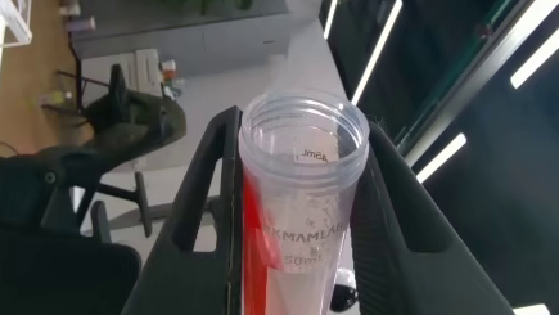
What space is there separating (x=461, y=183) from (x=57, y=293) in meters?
3.992

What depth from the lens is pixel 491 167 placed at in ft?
12.288

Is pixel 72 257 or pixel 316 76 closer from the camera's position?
pixel 72 257

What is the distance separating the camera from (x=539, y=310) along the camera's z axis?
3467mm

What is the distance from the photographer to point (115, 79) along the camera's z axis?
252.9cm

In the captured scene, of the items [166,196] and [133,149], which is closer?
[133,149]

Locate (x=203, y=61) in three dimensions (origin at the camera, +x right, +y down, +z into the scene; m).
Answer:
(-0.659, -0.836, 3.566)

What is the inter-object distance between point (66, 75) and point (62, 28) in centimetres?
39.5

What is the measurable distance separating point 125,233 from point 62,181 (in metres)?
1.121

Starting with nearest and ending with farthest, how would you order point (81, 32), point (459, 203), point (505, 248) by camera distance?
point (81, 32)
point (505, 248)
point (459, 203)

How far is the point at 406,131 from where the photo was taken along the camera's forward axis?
434.0 centimetres

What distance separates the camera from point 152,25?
3.080 meters

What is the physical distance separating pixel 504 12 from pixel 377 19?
1844 mm

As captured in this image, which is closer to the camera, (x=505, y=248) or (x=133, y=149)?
(x=133, y=149)

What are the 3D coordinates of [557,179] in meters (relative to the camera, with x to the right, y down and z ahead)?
(2.064, 0.161, 3.182)

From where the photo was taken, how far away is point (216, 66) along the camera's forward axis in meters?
3.667

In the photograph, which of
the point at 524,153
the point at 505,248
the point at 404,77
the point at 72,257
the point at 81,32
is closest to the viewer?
the point at 72,257

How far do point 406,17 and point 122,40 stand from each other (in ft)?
9.523

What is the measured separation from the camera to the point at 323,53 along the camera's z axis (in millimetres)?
3963

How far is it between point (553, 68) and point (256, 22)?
2238 millimetres

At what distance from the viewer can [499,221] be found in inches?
146.83

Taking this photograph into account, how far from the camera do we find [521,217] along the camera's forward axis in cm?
351.0

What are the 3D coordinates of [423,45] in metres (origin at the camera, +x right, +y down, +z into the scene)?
(1.444, -1.127, 4.221)
